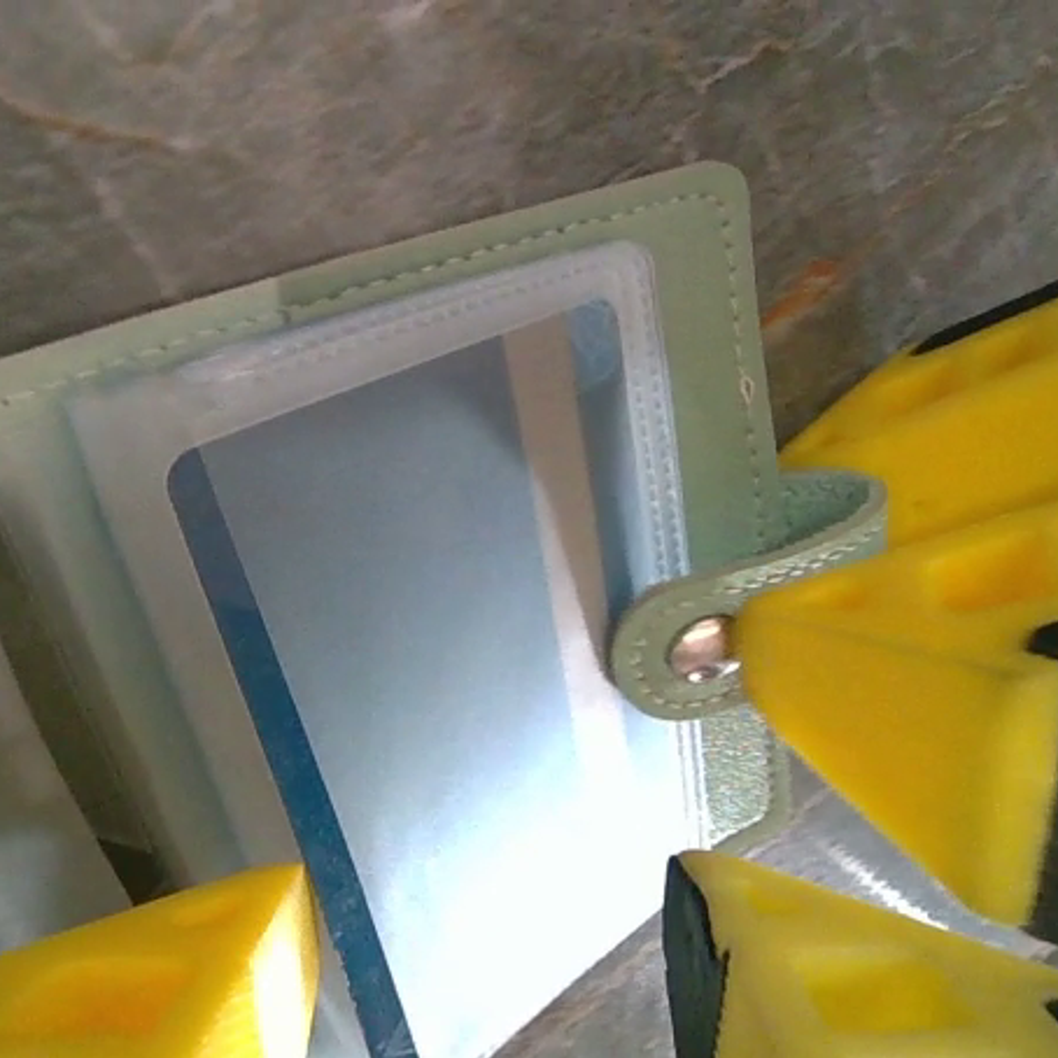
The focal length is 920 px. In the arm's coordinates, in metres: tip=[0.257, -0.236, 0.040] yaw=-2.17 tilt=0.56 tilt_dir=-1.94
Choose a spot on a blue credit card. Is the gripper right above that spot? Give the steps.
Blue credit card: pixel (453, 702)
Where the gripper would land: (423, 819)
Offset right in the picture ≈ 0.005 m
Offset up in the picture ≈ 0.014 m
Picture right, in the arm's axes = (cos(yaw), sin(yaw)) = (cos(-2.17), sin(-2.17)) = (-0.564, -0.826)
Picture up, in the arm's axes = (-sin(yaw), cos(yaw)) = (0.826, -0.564)
Move = offset right × picture right + offset up × picture up = 0.005 × (-0.564, -0.826) + 0.014 × (0.826, -0.564) = (0.009, -0.012) m
New position = tip + move = (0.257, -0.236) + (0.009, -0.012) = (0.266, -0.248) m
Distance to move = √(0.009² + (-0.012)²) = 0.015 m
Lined up (within 0.02 m)? 0.015 < 0.02, so yes
